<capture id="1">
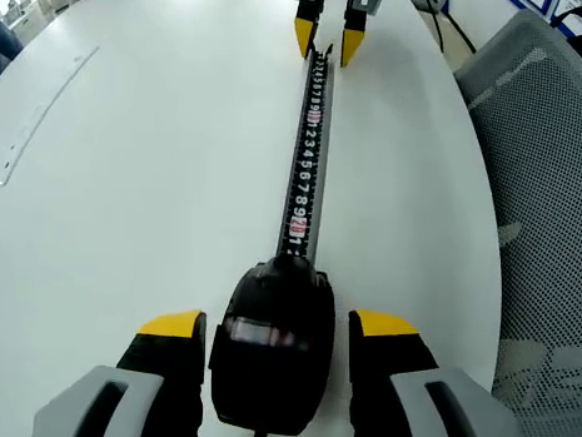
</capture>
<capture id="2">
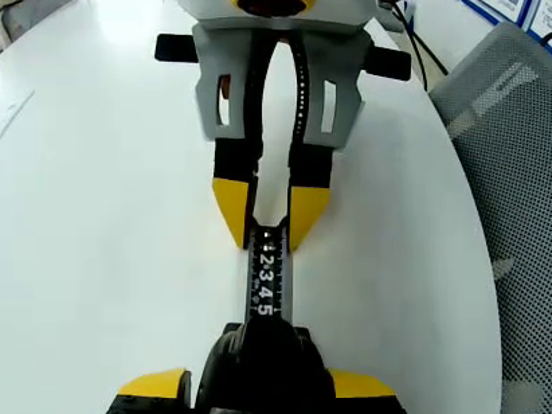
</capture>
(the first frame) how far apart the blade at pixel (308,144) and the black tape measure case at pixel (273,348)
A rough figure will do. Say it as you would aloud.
eighteen centimetres
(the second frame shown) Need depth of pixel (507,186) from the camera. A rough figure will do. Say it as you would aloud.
twenty-two centimetres
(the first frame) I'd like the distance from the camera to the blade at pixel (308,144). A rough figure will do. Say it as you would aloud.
twenty-two centimetres
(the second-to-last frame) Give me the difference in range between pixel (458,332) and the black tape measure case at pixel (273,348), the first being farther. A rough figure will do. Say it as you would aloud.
nine centimetres
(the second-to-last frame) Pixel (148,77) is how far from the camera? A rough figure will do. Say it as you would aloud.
twenty-six centimetres
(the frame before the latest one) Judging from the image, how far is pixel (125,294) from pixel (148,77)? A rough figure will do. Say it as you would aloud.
twenty-six centimetres
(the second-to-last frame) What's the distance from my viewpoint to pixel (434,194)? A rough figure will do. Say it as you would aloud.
twenty-one centimetres
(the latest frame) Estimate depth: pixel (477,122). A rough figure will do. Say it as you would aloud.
twenty-six centimetres
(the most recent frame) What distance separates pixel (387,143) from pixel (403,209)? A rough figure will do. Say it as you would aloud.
seven centimetres
